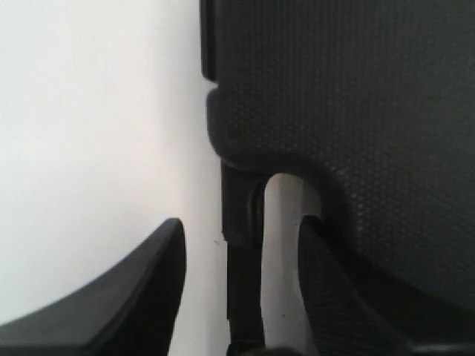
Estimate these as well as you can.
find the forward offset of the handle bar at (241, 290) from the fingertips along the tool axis Approximately 0.8 in.
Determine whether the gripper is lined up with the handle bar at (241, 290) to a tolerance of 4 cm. Yes.
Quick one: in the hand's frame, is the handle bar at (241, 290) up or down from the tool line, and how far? Down 1.1 in.
